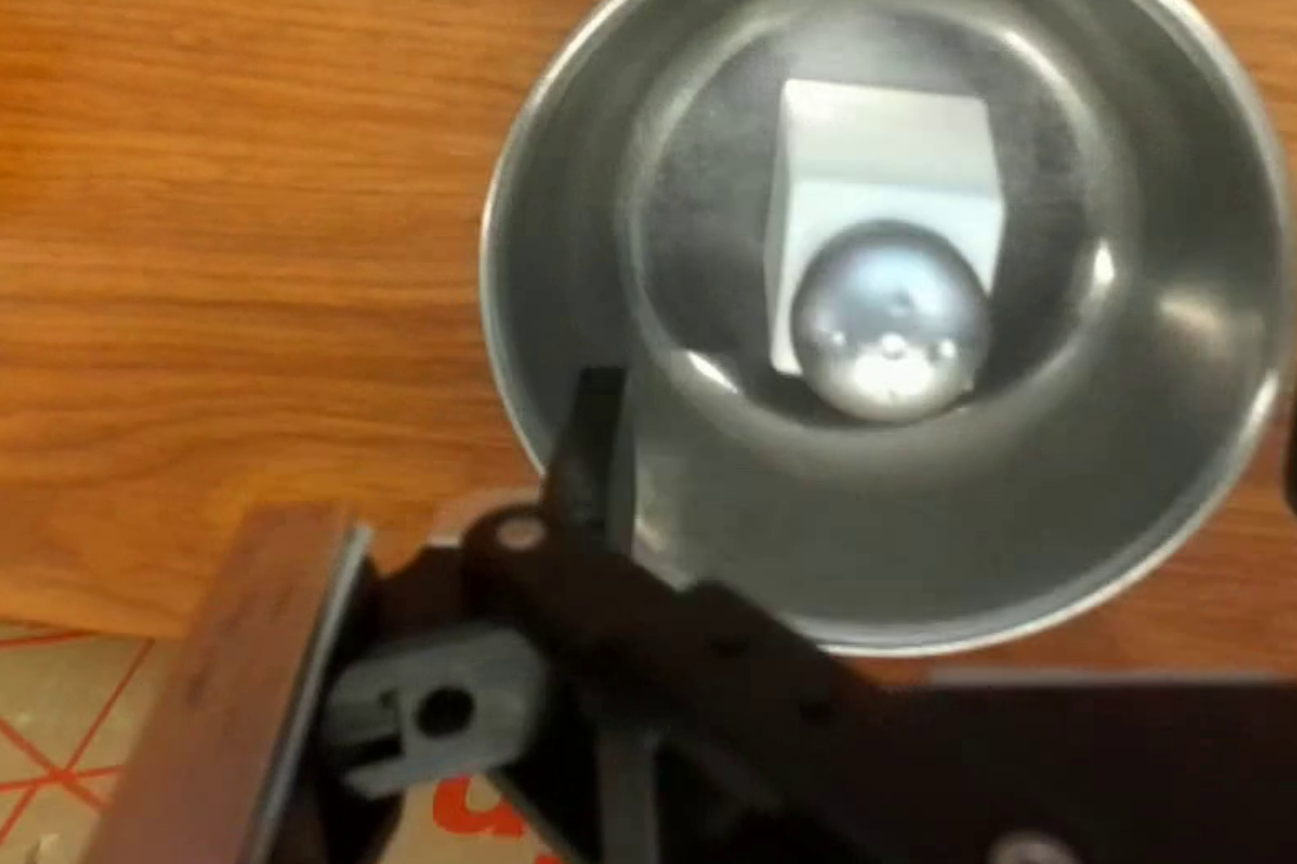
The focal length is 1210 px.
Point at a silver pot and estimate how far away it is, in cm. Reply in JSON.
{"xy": [1096, 489], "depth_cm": 20.2}
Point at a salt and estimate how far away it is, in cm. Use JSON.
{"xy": [888, 139], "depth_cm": 19.5}
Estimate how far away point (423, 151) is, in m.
0.225
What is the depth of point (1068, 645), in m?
0.247
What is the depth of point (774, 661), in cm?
8.9
